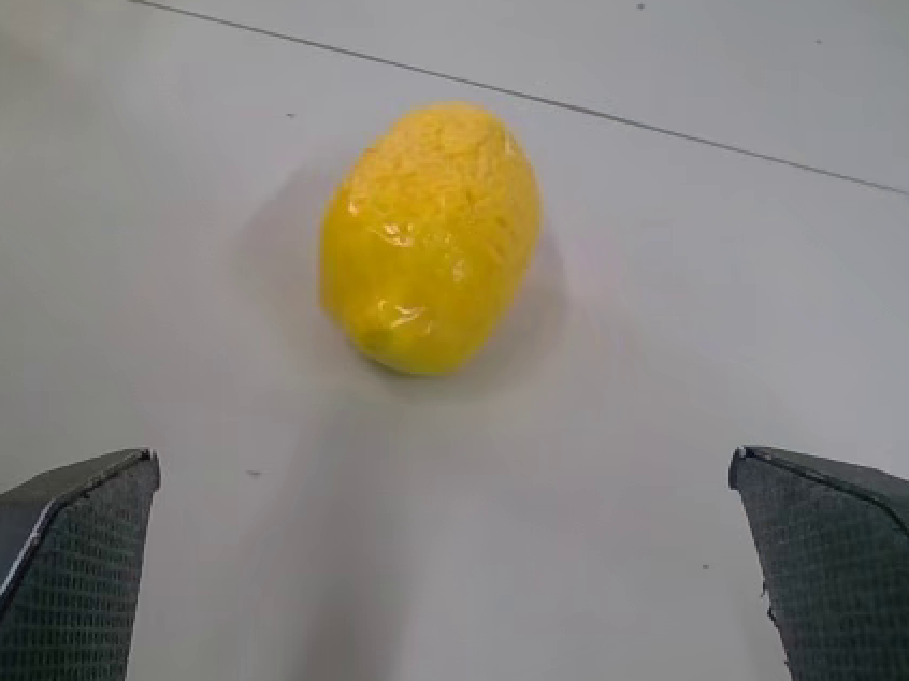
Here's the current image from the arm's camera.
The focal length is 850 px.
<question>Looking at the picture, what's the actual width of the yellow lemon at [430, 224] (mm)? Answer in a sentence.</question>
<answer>It's about 46 millimetres across.</answer>
